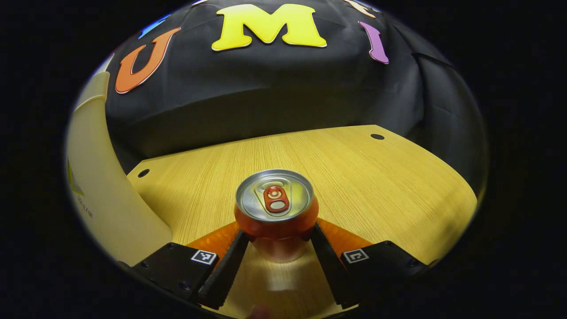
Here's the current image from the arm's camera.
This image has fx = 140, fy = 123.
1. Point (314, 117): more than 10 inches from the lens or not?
yes
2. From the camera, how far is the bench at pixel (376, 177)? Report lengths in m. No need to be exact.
0.23 meters
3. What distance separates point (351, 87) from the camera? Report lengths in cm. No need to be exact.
39 centimeters
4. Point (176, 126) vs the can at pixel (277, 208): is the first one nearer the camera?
no
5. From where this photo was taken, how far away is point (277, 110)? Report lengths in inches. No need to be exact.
16 inches
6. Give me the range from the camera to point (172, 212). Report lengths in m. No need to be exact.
0.19 meters
